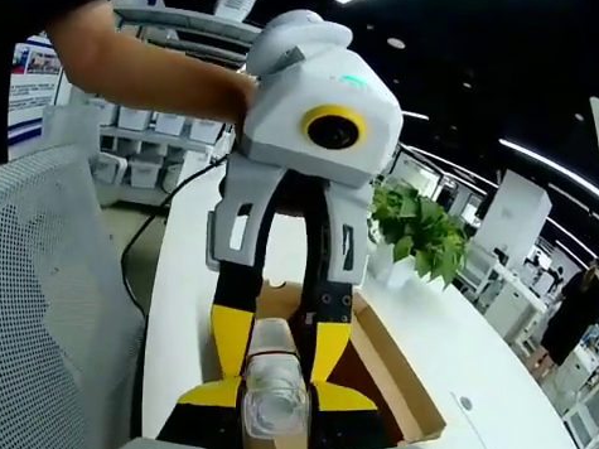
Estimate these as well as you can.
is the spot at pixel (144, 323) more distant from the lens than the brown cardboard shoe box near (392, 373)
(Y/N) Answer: N
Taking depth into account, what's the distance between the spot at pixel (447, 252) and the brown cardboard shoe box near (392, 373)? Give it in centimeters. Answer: 38.0 cm
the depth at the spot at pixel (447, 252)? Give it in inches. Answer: 25.1 in
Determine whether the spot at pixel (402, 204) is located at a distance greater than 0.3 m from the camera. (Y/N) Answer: Y
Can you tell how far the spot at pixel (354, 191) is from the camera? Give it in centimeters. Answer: 15.7 cm
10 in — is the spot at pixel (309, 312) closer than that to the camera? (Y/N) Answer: Y
